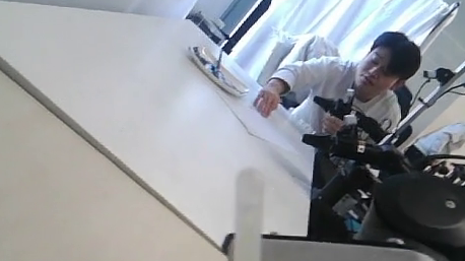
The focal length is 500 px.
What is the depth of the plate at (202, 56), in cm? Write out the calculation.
Physical span ≈ 23.9 cm
Edge pixels: (193, 46), (241, 94)
Span in pixels = √((241 − 193)² + (94 − 46)²) = 68 px
Distance = focal length × physical span / span in pixels = 500 × 23.9 / 68 = 175.7 cm
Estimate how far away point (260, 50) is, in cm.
331.9
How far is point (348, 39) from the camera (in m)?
3.540
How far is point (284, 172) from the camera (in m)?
1.397
